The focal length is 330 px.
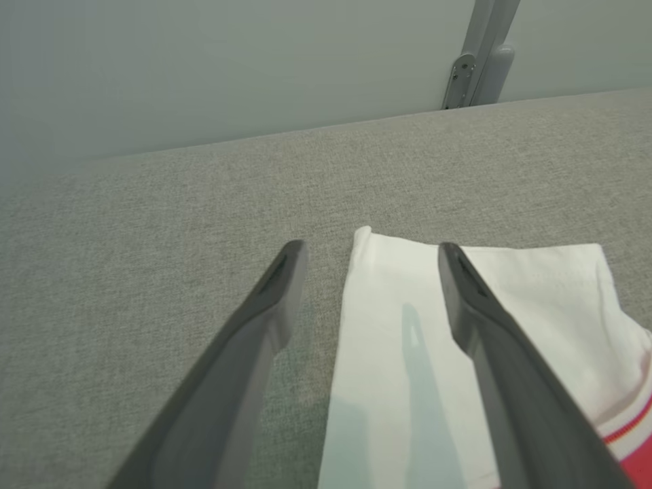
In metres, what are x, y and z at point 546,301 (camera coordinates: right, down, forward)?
(0.096, 0.025, 0.135)

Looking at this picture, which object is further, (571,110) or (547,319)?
(571,110)

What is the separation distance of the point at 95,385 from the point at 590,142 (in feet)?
1.040

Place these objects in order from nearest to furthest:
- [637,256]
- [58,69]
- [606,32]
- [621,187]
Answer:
[637,256]
[621,187]
[58,69]
[606,32]

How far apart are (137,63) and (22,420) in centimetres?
42.2

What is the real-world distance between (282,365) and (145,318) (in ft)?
0.231

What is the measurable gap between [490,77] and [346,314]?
537mm

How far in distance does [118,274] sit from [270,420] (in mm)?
108

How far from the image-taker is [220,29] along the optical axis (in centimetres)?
39.8

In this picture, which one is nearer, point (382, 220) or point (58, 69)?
point (382, 220)

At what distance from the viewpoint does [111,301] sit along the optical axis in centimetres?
16.9

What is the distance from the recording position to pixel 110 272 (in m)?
0.177

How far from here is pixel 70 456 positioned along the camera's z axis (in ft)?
0.449

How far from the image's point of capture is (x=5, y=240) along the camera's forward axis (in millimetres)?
196

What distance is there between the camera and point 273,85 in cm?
47.1

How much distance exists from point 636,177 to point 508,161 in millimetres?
81

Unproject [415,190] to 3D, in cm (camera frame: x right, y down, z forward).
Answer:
(5.4, -3.2, 19.1)

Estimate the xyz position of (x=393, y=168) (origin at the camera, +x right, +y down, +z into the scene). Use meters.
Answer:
(0.043, -0.048, 0.204)

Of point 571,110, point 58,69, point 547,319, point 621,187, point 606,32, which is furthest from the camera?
point 606,32

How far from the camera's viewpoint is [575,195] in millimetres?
181

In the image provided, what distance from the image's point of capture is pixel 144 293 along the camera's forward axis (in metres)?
0.169

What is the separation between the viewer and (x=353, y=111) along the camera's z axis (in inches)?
20.71

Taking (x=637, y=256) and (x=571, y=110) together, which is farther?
(x=571, y=110)
